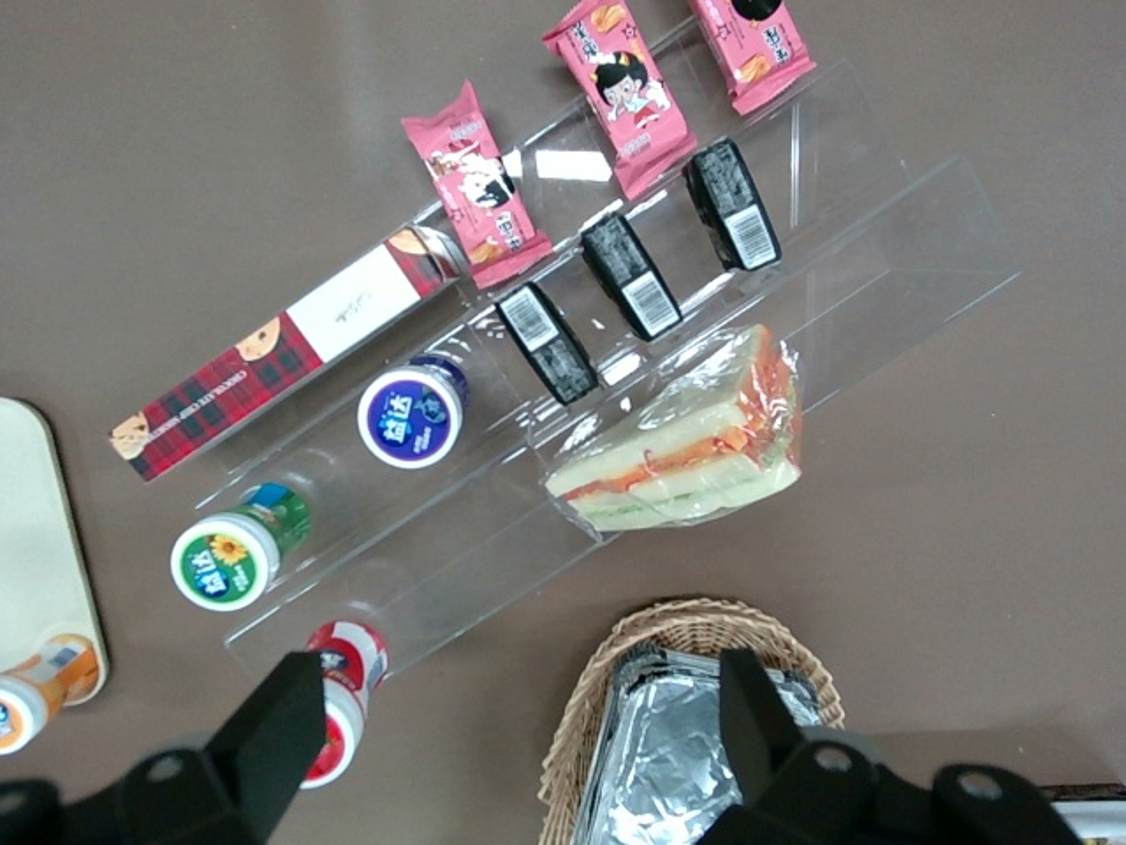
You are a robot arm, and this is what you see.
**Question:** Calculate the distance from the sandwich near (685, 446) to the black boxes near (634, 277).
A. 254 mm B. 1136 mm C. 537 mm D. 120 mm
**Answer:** D.

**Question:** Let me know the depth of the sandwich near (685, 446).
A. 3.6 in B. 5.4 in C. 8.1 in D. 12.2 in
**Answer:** D.

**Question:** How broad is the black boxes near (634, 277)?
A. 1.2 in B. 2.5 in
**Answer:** A.

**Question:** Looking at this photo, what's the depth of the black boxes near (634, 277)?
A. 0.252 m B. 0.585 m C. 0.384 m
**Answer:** C.

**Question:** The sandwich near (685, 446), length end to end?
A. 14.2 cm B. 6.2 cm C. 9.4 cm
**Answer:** A.

